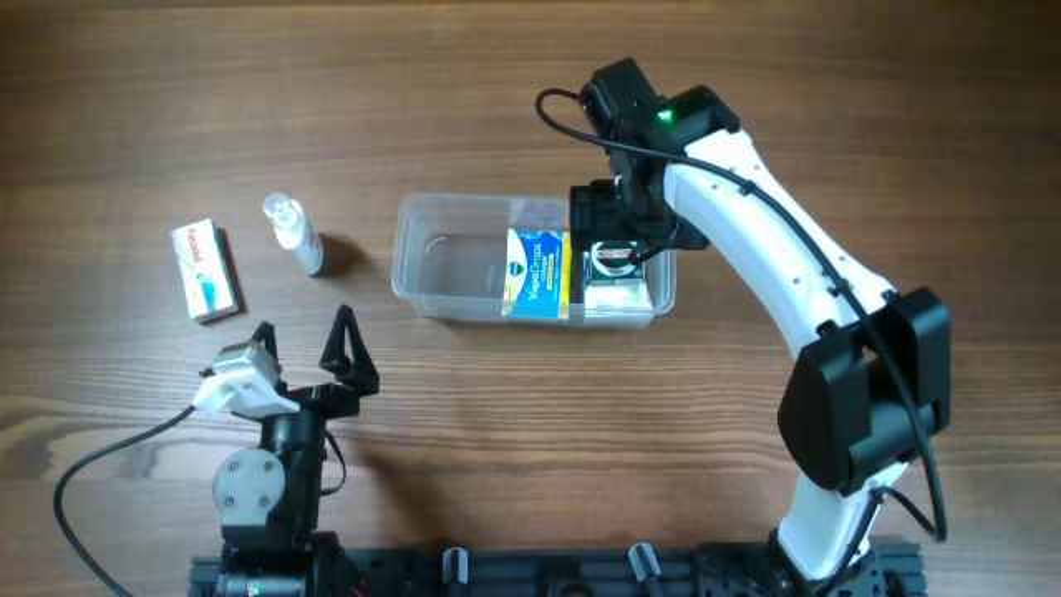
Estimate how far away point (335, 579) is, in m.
0.695
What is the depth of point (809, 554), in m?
0.648
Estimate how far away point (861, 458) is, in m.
0.485
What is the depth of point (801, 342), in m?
0.482
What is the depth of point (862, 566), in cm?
67.6
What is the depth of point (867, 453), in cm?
48.5
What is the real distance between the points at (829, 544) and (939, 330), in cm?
23.7
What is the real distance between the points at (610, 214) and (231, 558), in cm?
46.3
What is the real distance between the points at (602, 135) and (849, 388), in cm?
32.4
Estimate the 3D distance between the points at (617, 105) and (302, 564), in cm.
46.9
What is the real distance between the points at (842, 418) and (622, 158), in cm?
25.5
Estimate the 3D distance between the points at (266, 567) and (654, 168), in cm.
45.7
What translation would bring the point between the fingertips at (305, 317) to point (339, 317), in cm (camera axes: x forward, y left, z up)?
-3.5, -4.2, 0.1
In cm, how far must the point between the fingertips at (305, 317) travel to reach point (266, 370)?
7.1
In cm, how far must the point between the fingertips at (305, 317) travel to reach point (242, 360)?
7.2
